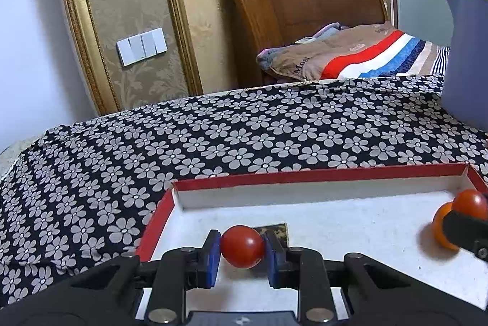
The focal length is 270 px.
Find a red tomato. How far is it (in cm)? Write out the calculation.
Position in the image: (241, 243)
Edge pixels: (242, 225), (242, 268)
Size in pixels = 268 − 225 = 43 px
Actual size ≈ 2.4 cm
Distance = focal length × actual size / size in pixels = 270 × 2.4 / 43 = 15.1 cm
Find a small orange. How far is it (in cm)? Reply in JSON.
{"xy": [438, 219], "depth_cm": 18.2}
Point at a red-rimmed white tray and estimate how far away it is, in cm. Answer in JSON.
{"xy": [374, 212], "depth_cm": 23.0}
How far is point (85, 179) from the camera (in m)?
0.358
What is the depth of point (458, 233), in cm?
10.4
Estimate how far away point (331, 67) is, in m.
0.874
